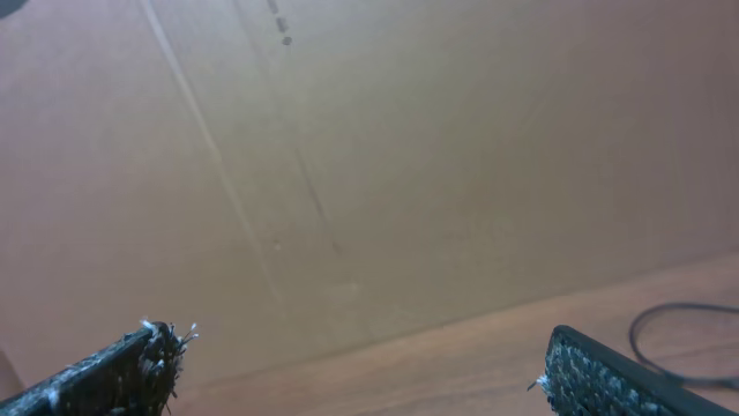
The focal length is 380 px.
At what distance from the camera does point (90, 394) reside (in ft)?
0.211

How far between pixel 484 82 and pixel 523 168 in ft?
0.448

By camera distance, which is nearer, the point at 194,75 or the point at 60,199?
the point at 194,75

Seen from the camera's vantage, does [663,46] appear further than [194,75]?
No

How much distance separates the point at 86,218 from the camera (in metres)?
0.693

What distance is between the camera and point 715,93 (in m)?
0.486

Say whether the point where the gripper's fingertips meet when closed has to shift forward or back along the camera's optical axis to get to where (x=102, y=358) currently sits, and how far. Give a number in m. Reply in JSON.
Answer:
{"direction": "back", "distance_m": 0.023}

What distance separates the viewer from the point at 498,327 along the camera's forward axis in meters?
0.572

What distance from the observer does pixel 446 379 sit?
50.9cm

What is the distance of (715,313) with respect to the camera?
438mm

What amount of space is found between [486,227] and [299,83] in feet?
1.186

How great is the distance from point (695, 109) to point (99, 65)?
2.931ft

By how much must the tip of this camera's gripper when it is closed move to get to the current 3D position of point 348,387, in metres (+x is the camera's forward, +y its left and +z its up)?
(0.481, 0.028, -0.245)

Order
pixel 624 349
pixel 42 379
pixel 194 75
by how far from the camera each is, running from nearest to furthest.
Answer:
pixel 624 349
pixel 194 75
pixel 42 379

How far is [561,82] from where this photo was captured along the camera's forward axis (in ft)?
1.682

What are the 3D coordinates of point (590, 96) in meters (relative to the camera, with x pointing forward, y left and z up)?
(0.511, -0.309, 0.151)

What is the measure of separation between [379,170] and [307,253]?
0.621 feet

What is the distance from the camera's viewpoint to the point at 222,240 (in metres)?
0.658

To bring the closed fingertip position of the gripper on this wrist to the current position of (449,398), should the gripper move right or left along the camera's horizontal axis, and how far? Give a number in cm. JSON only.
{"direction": "right", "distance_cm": 10.7}

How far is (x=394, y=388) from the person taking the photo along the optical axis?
53.2 cm

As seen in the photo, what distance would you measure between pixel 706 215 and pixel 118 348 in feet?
2.290

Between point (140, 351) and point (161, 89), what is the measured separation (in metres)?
0.641

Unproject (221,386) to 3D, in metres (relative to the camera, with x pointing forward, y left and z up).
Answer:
(0.728, 0.284, -0.353)

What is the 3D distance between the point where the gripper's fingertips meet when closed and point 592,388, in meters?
0.051

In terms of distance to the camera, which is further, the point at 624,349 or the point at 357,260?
the point at 357,260

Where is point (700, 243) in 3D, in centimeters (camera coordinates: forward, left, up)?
(53.6, -48.3, -5.4)

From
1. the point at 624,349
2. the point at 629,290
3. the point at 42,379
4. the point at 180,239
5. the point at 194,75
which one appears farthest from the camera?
the point at 42,379
